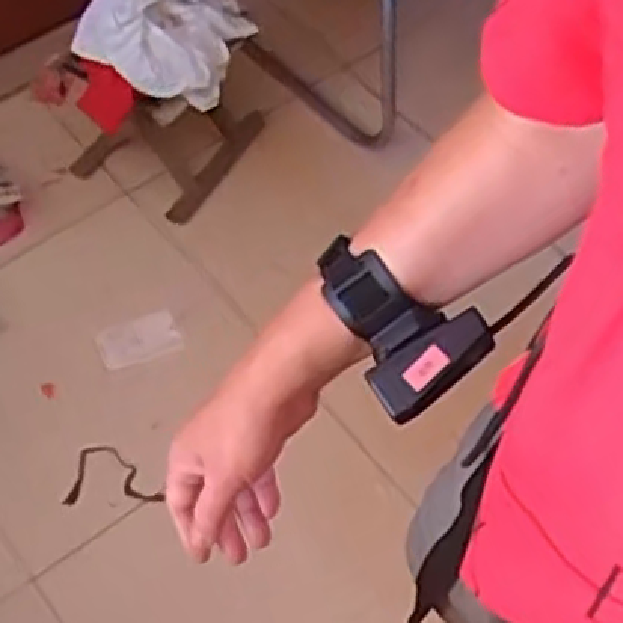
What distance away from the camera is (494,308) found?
21.87 inches

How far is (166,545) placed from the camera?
1.391 metres

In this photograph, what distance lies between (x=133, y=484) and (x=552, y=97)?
1141 millimetres

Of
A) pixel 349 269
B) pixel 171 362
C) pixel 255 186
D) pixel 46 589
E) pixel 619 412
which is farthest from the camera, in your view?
pixel 255 186

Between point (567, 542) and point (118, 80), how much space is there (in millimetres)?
1234

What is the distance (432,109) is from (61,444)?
858 mm

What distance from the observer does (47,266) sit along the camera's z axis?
1545 millimetres

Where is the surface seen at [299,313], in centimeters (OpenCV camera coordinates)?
(-0.7, 0.1, 54.8)

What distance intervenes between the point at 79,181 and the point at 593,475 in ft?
4.665

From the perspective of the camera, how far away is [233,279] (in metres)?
1.652

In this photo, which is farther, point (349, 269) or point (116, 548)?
point (116, 548)

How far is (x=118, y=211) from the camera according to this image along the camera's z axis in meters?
1.612

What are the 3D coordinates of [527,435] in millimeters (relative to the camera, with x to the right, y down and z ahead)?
(75, 43, 348)

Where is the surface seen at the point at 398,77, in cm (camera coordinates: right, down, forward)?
(14.4, -38.8, 169.1)

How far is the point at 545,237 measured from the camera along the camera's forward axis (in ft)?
1.736

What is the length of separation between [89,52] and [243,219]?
460mm

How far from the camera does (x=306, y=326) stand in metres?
0.547

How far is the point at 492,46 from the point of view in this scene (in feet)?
1.273

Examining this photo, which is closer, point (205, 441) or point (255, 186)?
point (205, 441)

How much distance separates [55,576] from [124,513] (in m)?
0.131

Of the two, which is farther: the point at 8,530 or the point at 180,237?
the point at 180,237

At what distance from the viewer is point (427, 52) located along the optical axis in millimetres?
1704

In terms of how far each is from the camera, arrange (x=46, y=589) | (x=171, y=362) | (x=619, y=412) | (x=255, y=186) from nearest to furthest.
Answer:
(x=619, y=412), (x=46, y=589), (x=171, y=362), (x=255, y=186)
